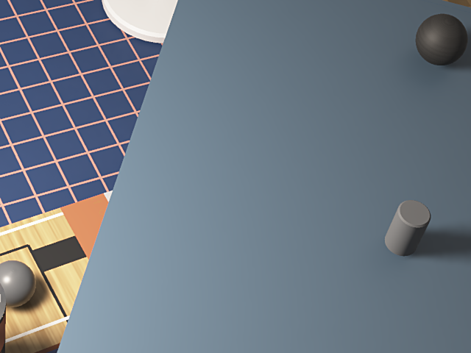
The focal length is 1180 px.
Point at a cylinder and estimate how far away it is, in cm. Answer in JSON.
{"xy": [407, 227], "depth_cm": 77.4}
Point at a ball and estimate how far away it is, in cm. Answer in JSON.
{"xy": [441, 39], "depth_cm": 89.1}
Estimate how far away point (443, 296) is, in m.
0.784
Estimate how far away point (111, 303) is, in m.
0.739
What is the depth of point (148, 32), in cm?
122.2
